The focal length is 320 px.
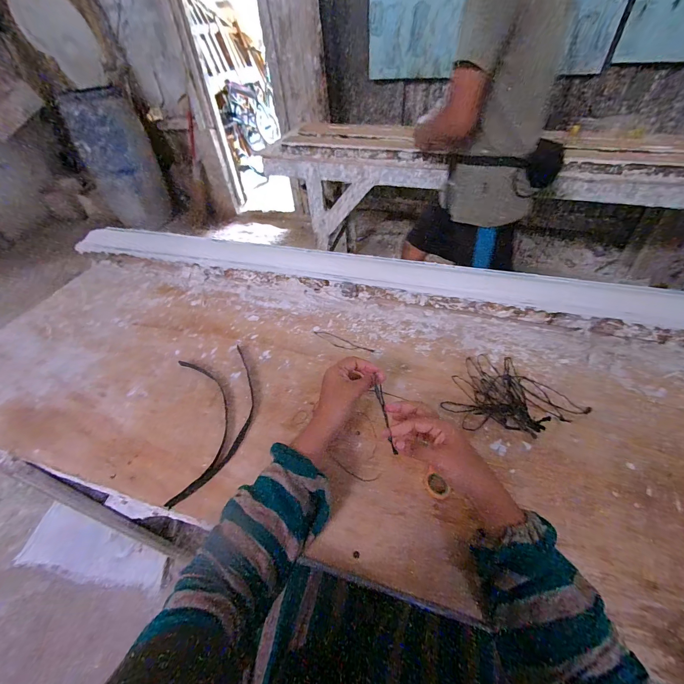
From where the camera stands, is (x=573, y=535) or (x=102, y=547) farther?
(x=102, y=547)

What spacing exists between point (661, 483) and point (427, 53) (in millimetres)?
2305

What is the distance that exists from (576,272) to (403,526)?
248.3cm

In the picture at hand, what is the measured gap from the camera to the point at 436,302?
66.0 cm

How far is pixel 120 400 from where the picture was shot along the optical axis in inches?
21.86

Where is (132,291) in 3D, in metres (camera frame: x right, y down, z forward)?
(-0.503, -0.122, 0.767)

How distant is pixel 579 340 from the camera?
0.591 meters

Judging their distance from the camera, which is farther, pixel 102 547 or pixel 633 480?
pixel 102 547

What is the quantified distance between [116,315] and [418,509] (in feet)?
2.384

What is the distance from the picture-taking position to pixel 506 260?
113.4cm

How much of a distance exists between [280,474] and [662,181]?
161.7 centimetres

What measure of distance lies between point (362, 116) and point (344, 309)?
2.061 metres

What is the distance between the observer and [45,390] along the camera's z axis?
576 mm

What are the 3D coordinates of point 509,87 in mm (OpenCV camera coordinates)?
(423, -640, 805)

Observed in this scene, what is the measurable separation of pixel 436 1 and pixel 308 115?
2.882ft

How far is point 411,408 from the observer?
41.1cm

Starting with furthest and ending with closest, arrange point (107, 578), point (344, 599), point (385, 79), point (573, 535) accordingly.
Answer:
point (385, 79) → point (107, 578) → point (573, 535) → point (344, 599)

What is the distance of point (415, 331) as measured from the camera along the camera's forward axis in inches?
24.77

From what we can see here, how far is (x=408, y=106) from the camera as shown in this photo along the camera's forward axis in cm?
201.0

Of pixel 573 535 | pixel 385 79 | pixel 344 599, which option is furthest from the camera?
pixel 385 79

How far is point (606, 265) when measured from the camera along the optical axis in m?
2.127

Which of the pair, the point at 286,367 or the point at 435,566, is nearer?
the point at 435,566

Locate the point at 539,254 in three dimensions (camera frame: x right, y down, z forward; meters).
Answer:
(1.396, -0.620, 2.263)
